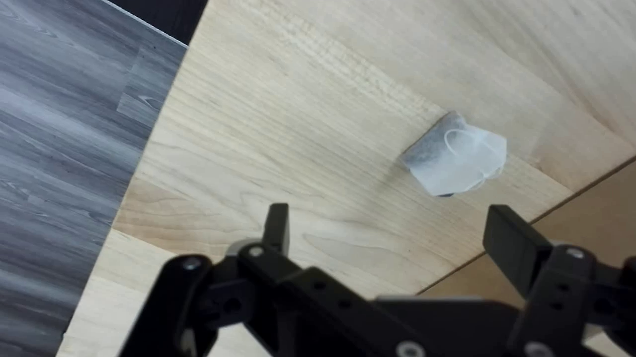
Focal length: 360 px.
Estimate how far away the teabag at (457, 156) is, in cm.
17.6
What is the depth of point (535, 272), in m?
0.13
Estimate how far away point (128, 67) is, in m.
1.02
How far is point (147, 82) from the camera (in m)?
1.04
